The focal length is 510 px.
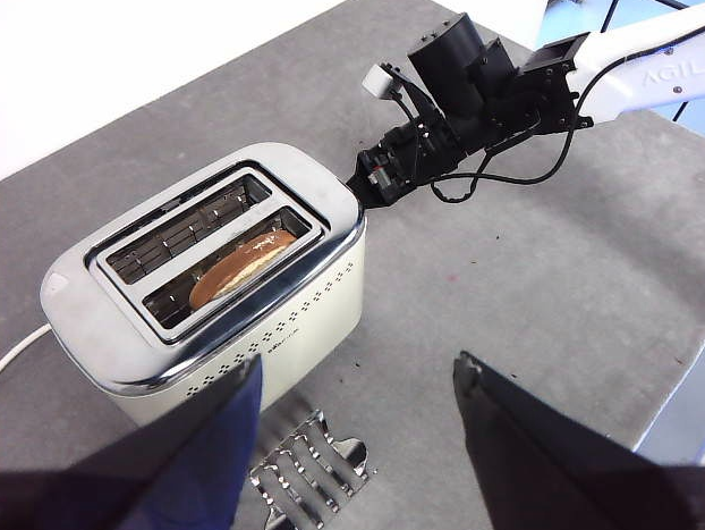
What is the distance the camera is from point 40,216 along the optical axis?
0.668 meters

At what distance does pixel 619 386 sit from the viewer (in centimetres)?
53.9

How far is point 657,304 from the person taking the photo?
59.6 centimetres

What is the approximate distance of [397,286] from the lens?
2.013 feet

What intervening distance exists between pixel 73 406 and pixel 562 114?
0.557 m

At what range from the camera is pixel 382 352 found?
0.562 m

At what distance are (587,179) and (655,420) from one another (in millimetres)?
339

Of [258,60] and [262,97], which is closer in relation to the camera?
[262,97]

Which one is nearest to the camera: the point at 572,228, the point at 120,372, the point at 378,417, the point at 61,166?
the point at 120,372

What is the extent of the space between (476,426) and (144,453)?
0.068 meters

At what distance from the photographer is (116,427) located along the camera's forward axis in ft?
1.689

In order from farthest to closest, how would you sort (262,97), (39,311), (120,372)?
(262,97) > (39,311) > (120,372)

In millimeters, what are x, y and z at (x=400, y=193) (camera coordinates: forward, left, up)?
(577, -54, 80)

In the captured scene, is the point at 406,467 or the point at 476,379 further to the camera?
the point at 406,467

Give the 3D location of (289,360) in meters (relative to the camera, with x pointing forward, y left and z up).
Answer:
(0.467, 0.057, -0.086)

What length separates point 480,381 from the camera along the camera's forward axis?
11.0 cm

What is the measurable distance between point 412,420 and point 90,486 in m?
0.483

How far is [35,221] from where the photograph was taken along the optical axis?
2.176 feet

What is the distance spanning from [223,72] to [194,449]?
84.1 centimetres

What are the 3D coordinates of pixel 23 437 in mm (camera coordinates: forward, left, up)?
(509, 322, -169)

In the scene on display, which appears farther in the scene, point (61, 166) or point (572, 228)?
point (61, 166)

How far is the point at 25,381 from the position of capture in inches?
21.36

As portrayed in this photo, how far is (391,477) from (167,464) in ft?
1.460
